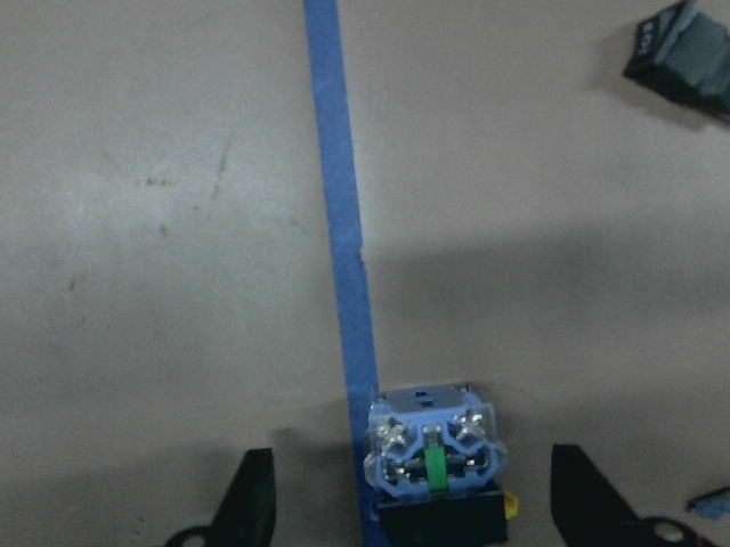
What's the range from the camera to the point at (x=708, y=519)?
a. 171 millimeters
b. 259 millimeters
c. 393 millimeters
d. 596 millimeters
a.
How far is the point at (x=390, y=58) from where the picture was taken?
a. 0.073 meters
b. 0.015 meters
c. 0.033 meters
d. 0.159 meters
d.
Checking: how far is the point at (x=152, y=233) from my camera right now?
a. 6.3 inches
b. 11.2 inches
a.
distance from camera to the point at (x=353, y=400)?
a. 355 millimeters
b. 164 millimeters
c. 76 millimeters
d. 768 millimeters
b.
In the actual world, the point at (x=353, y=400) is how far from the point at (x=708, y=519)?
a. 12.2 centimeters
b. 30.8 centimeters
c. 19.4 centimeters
a.
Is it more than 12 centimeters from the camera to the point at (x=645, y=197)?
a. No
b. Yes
b.
